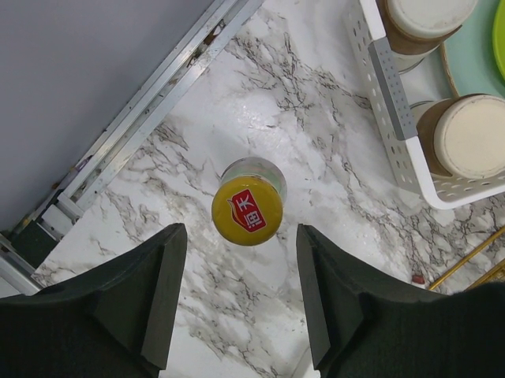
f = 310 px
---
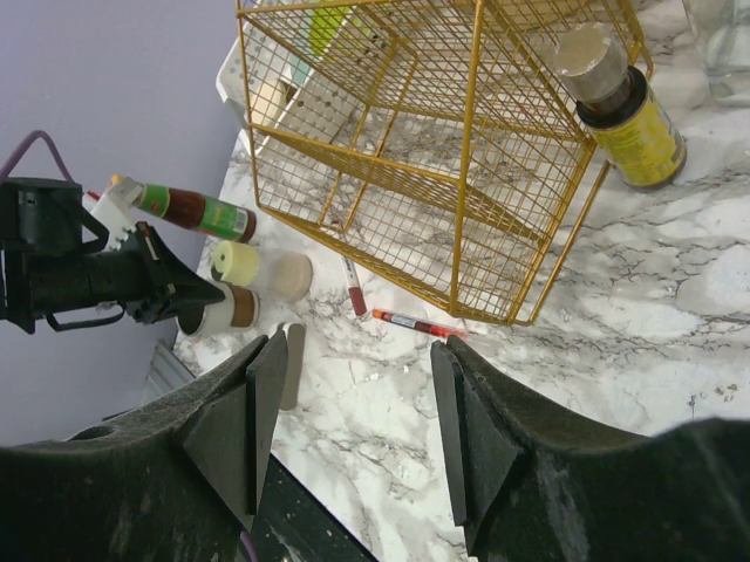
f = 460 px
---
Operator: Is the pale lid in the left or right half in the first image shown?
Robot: right
